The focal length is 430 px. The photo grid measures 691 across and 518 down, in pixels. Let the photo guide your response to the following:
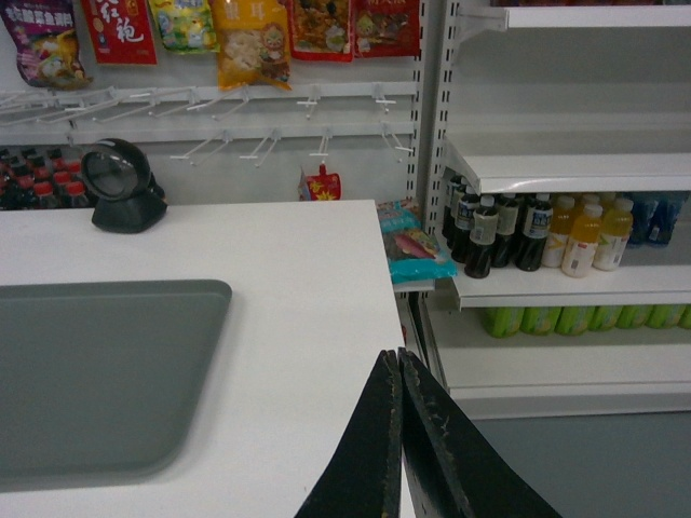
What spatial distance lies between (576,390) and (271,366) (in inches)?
38.41

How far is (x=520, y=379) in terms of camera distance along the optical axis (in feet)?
3.687

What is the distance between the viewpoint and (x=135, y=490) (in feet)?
1.035

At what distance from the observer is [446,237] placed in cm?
120.3

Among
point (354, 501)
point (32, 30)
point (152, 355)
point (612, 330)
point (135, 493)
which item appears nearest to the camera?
point (354, 501)

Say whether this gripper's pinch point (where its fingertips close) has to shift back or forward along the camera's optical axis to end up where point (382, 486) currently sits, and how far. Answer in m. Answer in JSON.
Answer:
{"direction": "back", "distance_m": 0.038}

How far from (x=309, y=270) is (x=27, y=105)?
925mm

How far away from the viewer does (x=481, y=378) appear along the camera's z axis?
3.694 feet

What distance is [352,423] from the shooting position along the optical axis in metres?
0.075

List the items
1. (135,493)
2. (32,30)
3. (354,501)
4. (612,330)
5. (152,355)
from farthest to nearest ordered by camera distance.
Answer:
(612,330) > (32,30) > (152,355) > (135,493) > (354,501)

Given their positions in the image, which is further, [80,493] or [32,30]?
[32,30]

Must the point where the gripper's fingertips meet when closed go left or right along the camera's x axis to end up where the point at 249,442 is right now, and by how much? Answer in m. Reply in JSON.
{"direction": "left", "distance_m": 0.092}

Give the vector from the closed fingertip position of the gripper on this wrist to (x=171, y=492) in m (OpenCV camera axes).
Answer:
(-0.142, 0.143, 0.213)

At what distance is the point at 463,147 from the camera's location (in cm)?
101.8

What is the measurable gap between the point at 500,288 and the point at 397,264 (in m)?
0.271

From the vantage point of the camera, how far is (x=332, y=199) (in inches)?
45.07

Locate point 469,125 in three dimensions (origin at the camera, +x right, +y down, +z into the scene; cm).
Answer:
(29.8, -36.1, 111.3)

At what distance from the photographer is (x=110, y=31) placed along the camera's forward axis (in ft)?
3.053

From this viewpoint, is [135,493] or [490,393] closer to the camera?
[135,493]

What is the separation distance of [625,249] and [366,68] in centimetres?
83.5

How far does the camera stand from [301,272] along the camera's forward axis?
0.557 metres

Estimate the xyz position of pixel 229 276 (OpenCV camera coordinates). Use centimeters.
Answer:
(-15.7, 1.4, 55.0)

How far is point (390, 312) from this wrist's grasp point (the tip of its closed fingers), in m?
0.393

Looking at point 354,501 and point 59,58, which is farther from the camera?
point 59,58

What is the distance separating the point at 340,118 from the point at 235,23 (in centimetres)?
31.1

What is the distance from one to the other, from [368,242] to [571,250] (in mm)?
639

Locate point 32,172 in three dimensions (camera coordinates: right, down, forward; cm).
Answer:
(-74.2, -21.7, 100.0)
